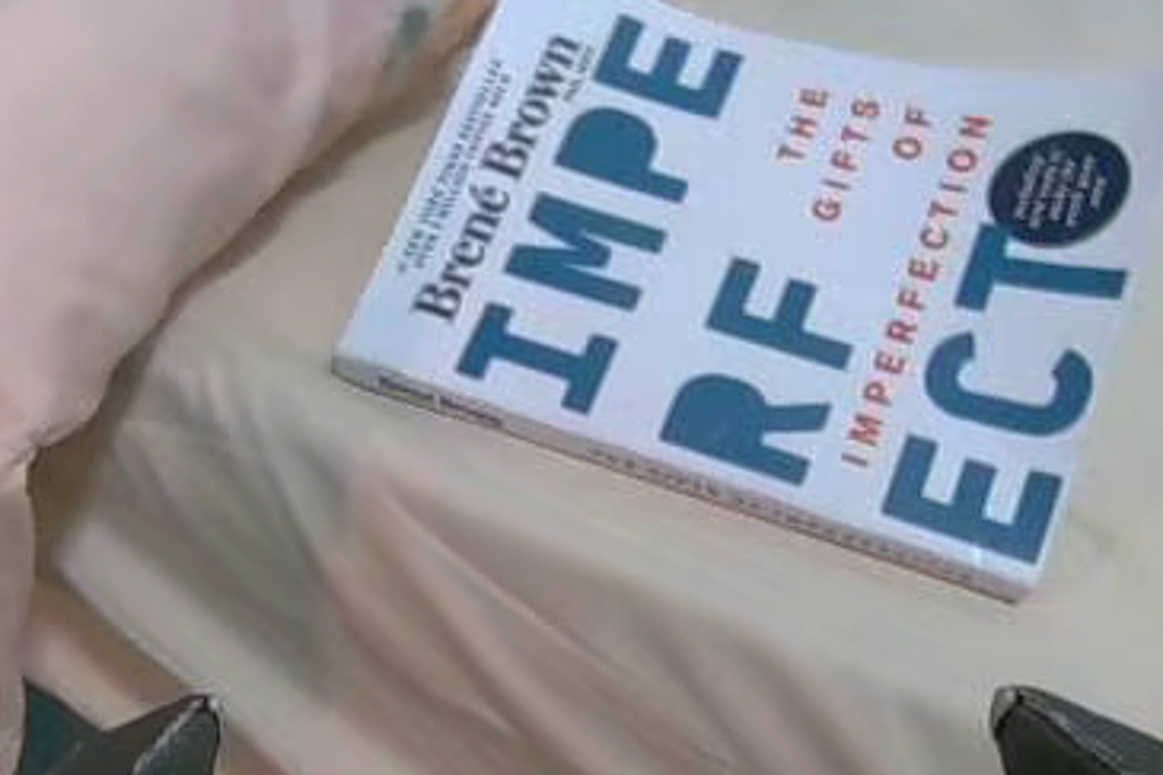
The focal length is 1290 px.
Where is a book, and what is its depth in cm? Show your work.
Location: (772, 253)
Edge pixels: (441, 122), (1112, 346)
Size in the image = √((1112 − 441)² + (346 − 122)²) = 707 px
Real size ≈ 19.3 cm
Distance = focal length × real size / size in the image = 1290 × 19.3 / 707 = 35.2 cm
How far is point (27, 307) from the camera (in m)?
0.29
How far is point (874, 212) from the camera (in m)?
0.35
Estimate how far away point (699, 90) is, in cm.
37.7
